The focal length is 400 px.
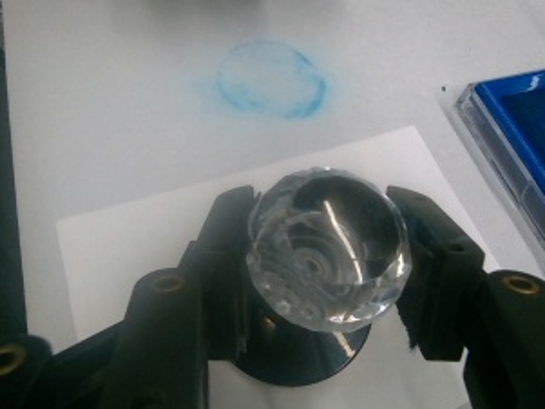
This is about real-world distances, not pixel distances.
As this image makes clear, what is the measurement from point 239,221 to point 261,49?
123 millimetres

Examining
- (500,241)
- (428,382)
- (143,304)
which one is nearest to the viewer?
(143,304)

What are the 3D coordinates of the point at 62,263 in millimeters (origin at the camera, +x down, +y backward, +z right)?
(20, -133, -70)

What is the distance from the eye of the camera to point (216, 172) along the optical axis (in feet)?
0.504

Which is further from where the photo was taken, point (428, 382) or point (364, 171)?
point (364, 171)

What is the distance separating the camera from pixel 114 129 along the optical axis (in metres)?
0.158

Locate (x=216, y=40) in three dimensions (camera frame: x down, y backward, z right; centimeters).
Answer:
(-7.6, -18.4, -2.6)

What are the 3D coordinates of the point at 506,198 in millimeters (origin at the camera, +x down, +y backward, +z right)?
(-3, -163, 100)

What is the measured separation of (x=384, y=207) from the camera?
8.4cm

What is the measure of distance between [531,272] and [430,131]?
72 mm

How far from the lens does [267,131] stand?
165 mm

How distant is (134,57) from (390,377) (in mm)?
164

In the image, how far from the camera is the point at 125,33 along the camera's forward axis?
18.0 centimetres

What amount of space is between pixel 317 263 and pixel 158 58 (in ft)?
0.445

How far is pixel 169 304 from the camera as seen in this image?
0.066 m

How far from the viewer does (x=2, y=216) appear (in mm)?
216

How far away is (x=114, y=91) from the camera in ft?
0.544

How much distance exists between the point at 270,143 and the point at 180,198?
0.043m

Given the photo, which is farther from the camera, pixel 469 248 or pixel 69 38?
pixel 69 38

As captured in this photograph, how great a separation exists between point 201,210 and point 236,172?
21 mm

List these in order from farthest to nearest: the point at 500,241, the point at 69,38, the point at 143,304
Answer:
the point at 69,38, the point at 500,241, the point at 143,304

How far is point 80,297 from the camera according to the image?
129 millimetres

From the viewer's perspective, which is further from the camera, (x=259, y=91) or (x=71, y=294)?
(x=259, y=91)
